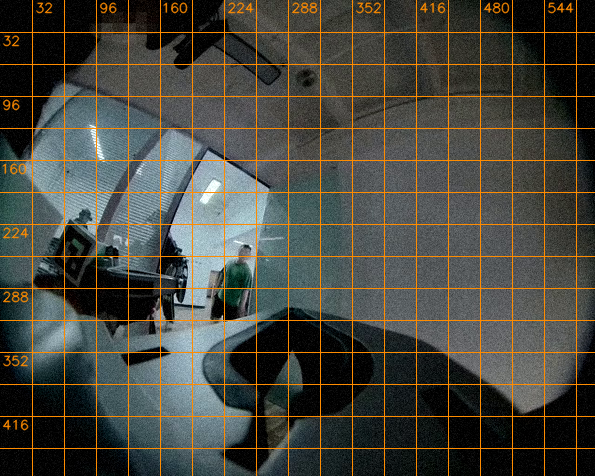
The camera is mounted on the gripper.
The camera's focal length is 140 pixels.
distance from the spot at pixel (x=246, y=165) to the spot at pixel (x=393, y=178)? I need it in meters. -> 1.54
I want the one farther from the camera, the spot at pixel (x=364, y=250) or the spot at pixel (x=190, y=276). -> spot at pixel (x=190, y=276)
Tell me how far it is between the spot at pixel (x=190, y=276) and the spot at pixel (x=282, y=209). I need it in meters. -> 4.14
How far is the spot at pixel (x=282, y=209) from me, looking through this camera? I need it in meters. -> 1.56
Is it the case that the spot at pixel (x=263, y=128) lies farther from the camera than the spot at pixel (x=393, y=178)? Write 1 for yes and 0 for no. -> 1
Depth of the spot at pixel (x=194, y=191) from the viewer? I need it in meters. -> 3.73
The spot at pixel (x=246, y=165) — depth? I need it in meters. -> 1.50
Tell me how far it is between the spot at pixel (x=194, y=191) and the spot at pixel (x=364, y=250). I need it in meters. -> 4.80
